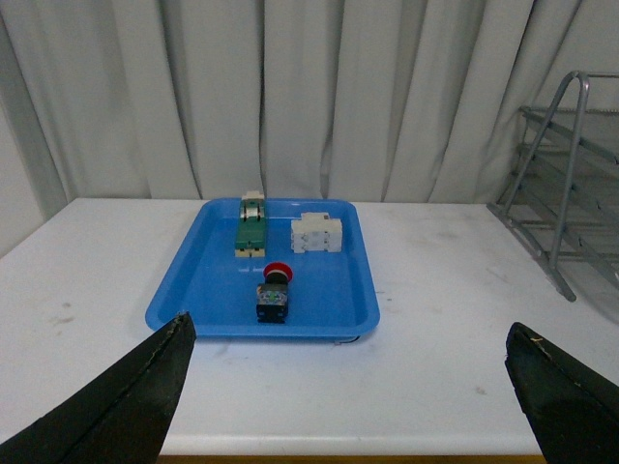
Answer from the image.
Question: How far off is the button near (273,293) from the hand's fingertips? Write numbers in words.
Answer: Thirty-seven centimetres

